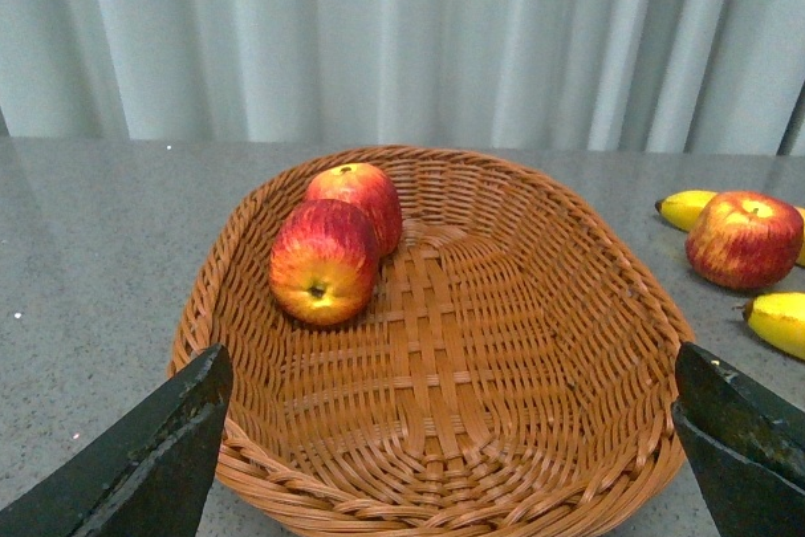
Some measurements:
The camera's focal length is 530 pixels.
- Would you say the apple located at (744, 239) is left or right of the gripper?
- Right.
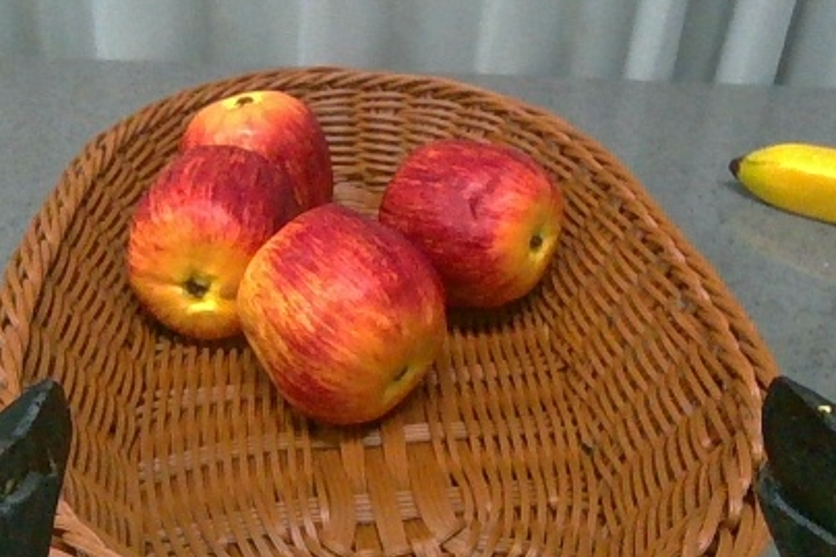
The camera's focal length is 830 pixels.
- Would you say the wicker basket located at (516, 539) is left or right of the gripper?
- Right.
